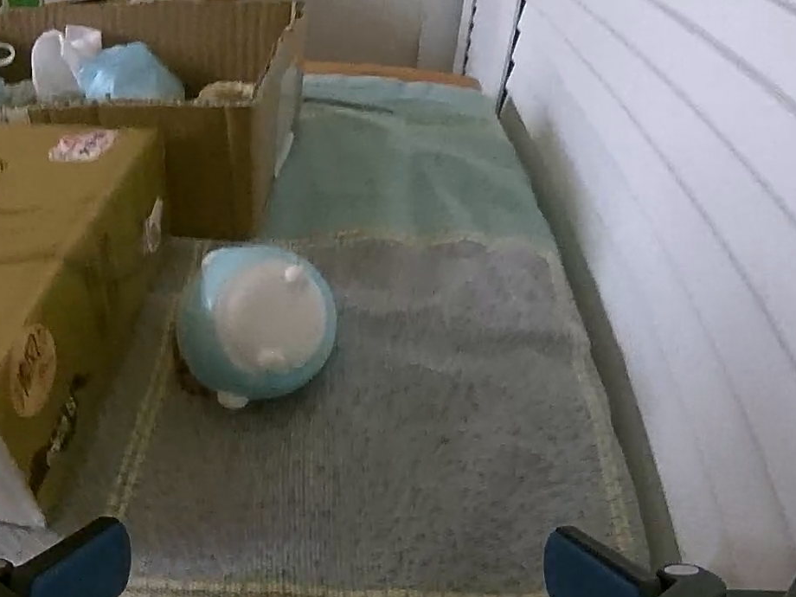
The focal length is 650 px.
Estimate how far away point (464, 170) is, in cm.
30.8
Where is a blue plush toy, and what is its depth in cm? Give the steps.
Position in the image: (258, 314)
Opposite edges: (178, 344), (332, 298)
Size in pixels = sqrt((332 - 178)**2 + (344 - 298)**2) = 161 px
Actual size ~ 4.6 cm
Depth = focal length * actual size / size in pixels = 650 * 4.6 / 161 = 18.6 cm
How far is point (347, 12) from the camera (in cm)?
85.2
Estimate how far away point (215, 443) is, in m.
0.19
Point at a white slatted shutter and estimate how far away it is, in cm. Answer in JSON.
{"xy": [782, 84], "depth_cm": 13.2}
